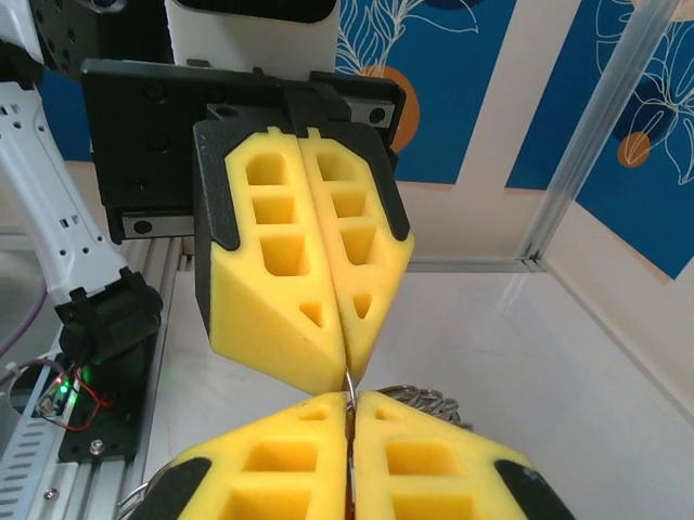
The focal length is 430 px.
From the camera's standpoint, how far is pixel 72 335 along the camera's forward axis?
39.7 centimetres

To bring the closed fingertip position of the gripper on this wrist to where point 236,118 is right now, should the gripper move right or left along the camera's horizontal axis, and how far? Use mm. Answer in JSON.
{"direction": "left", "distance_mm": 30}

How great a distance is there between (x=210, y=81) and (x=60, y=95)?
61.7cm

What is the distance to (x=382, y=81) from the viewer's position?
14.9 cm

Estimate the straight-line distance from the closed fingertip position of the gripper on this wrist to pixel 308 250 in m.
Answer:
0.037

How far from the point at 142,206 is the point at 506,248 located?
0.908 metres

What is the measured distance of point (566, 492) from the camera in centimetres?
47.7

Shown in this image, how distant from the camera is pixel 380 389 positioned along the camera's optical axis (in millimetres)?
498

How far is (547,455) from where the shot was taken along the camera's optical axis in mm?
510

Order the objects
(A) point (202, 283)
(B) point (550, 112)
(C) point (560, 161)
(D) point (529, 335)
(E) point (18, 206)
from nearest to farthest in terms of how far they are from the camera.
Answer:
(A) point (202, 283) → (E) point (18, 206) → (D) point (529, 335) → (B) point (550, 112) → (C) point (560, 161)

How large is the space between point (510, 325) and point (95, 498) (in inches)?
23.58

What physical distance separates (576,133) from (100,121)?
2.825ft

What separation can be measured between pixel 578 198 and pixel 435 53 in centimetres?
41.9

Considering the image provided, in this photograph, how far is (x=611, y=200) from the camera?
76.3 centimetres

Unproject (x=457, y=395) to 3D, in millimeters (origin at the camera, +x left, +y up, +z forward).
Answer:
(-148, -180, 562)

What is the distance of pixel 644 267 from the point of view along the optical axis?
0.701 m

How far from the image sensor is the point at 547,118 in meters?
0.759

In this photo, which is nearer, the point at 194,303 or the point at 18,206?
the point at 18,206

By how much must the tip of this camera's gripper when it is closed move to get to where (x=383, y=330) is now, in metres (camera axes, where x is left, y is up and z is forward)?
(-0.056, -0.073, 0.545)

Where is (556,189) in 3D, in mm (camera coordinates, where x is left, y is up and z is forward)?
(-425, 143, 850)

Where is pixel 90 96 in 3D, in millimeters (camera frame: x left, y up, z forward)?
(65, 41, 107)

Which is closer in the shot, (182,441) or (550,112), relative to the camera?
(182,441)

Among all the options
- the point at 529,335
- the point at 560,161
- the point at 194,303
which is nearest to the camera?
the point at 194,303

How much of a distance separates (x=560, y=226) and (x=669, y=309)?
10.70 inches

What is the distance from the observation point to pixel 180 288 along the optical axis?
639mm

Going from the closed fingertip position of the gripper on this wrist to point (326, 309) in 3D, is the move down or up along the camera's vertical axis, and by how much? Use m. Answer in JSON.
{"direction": "up", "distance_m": 0.023}
